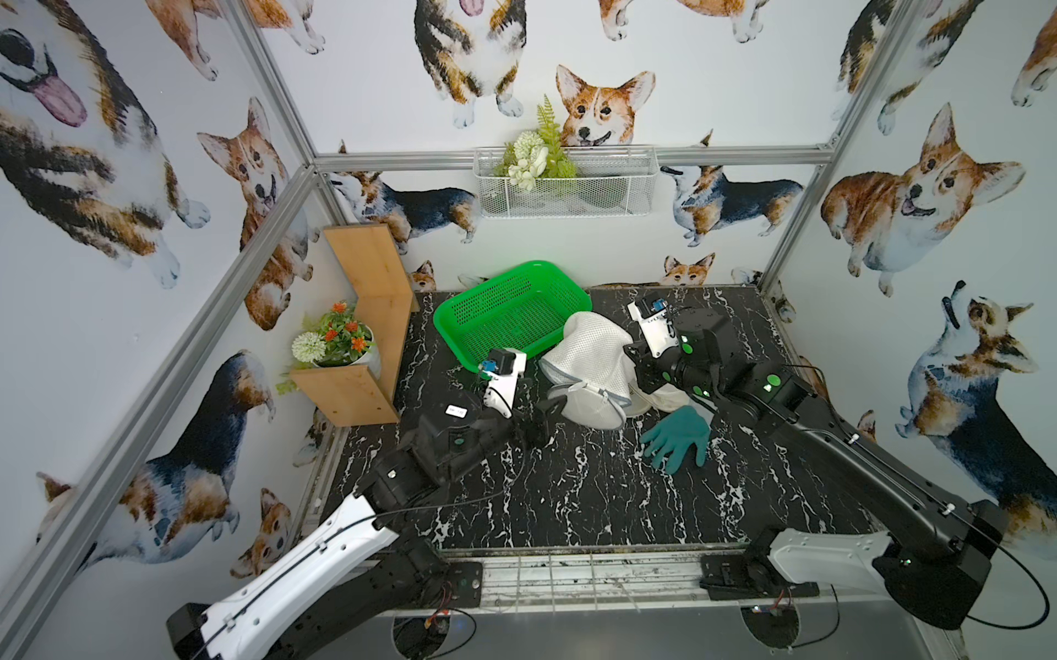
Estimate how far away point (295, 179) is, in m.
0.89
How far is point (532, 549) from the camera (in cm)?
80.3
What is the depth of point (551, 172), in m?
0.83
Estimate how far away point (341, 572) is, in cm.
45.1
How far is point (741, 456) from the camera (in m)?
0.91
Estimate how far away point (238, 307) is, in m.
0.68
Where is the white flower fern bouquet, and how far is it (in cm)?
(543, 153), 79.5 cm
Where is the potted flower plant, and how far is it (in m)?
(337, 338), 0.842 m
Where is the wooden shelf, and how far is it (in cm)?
(362, 392), 85.7 cm
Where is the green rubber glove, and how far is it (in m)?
(684, 426), 0.945 m
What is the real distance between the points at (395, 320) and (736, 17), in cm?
100.2
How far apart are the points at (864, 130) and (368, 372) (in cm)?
115.5
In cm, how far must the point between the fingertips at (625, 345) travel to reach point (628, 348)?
2.5
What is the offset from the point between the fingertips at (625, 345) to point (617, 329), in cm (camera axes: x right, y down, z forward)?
-1.6, -2.8, -1.6
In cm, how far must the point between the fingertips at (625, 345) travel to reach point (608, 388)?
8.4
